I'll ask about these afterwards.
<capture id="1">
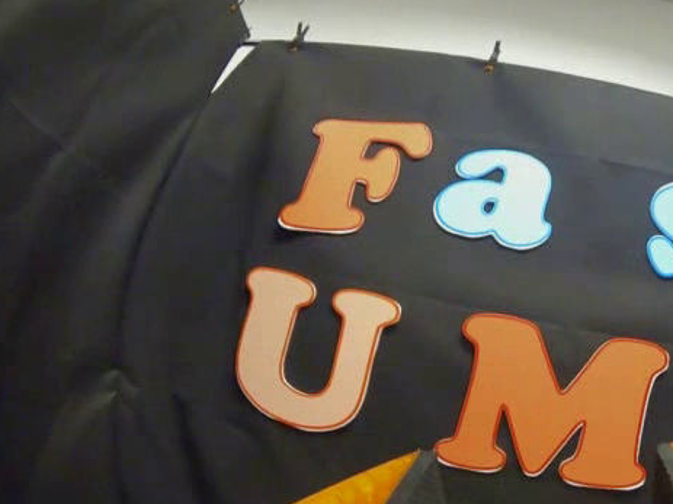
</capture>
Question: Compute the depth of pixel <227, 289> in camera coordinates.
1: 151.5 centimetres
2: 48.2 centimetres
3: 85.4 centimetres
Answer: 3

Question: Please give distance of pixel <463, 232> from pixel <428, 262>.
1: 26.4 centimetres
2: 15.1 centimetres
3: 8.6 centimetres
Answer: 3

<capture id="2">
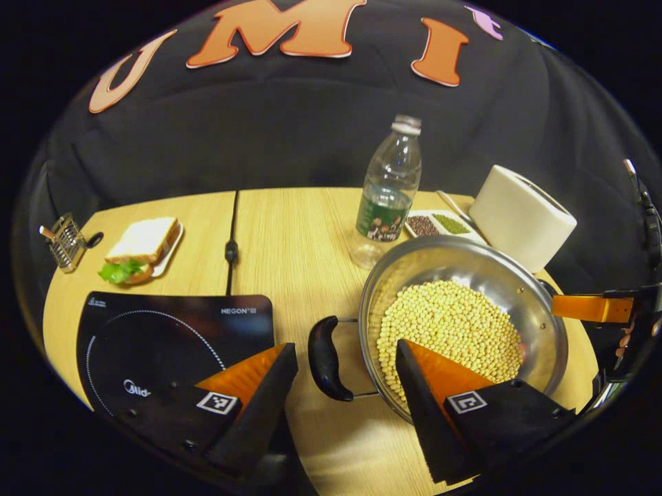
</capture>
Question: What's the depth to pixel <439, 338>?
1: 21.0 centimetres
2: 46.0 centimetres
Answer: 1

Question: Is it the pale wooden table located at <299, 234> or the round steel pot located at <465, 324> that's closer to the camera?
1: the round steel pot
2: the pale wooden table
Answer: 1

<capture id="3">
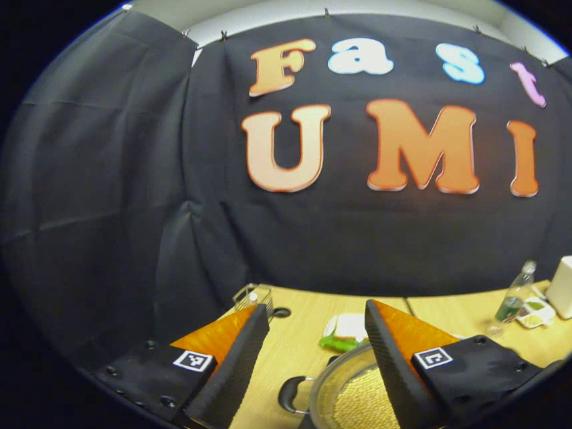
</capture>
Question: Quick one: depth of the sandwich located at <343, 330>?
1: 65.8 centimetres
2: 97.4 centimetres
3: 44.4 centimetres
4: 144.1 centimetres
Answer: 3

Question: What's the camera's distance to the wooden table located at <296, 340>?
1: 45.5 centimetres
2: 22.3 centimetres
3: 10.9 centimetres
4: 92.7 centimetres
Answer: 1

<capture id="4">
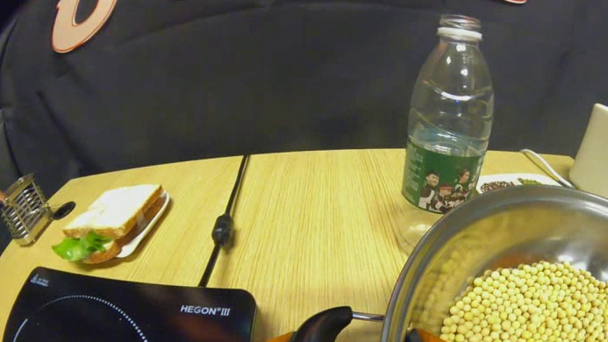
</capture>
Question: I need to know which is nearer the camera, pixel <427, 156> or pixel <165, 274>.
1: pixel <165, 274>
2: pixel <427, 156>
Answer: 2

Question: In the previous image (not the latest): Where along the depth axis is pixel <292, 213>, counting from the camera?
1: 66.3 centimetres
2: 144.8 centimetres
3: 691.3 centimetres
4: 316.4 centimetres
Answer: 1

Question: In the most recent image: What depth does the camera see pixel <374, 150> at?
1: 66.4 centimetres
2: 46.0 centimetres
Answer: 2

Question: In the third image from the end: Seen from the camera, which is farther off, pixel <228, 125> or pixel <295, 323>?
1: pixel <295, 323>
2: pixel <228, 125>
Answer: 2

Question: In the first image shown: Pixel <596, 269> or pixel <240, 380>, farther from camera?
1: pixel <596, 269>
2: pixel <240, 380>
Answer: 2

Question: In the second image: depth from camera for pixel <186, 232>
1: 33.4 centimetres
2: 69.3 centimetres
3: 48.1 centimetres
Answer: 1

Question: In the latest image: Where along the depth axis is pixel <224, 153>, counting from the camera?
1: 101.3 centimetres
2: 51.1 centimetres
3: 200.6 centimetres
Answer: 2

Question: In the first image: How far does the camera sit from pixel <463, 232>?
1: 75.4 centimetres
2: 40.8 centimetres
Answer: 1

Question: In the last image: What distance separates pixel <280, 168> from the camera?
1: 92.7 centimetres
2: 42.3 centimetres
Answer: 2

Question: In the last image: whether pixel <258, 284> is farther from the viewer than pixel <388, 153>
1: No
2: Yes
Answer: 1

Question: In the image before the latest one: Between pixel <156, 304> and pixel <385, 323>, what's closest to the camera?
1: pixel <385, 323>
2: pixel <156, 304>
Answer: 1

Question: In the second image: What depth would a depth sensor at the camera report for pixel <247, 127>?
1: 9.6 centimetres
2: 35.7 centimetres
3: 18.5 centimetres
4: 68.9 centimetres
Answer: 2

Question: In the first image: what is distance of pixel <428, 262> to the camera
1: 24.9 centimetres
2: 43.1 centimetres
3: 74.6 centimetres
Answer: 3

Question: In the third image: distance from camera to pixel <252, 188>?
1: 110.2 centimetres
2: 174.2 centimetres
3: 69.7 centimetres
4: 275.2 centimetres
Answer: 3

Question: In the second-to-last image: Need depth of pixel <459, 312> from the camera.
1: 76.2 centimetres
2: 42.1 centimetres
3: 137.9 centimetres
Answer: 2

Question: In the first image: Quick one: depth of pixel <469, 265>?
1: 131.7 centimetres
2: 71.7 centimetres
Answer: 2

